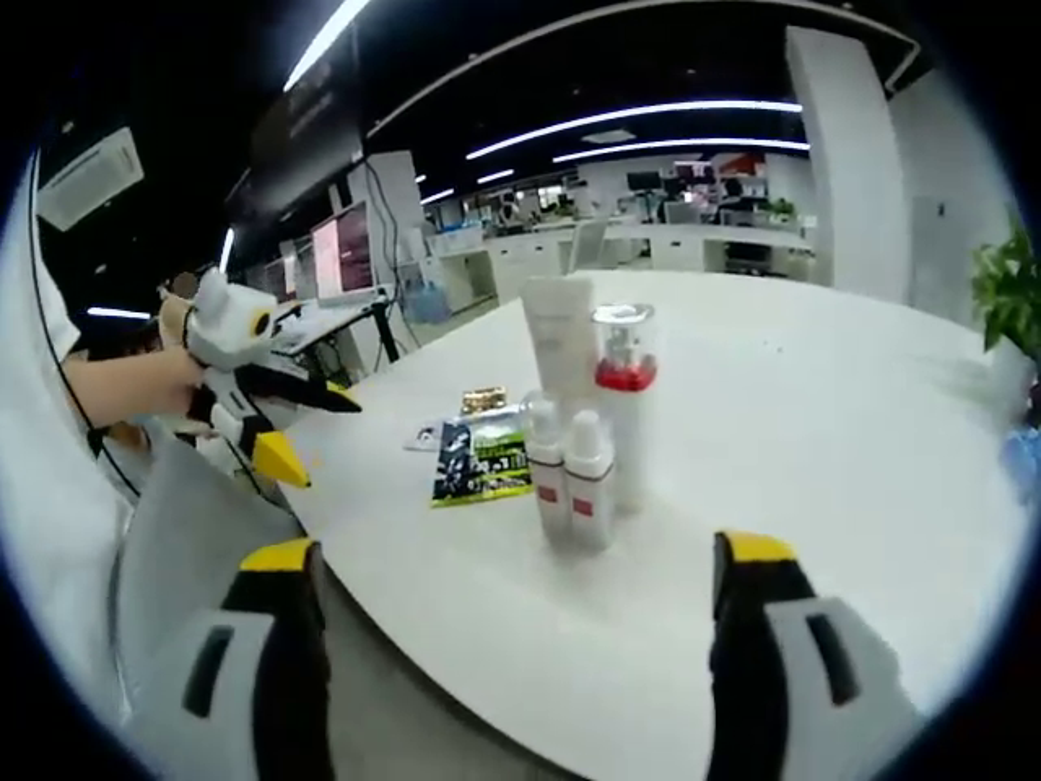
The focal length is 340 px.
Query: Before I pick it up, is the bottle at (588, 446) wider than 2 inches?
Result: no
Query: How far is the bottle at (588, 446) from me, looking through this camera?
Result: around 7.8 inches
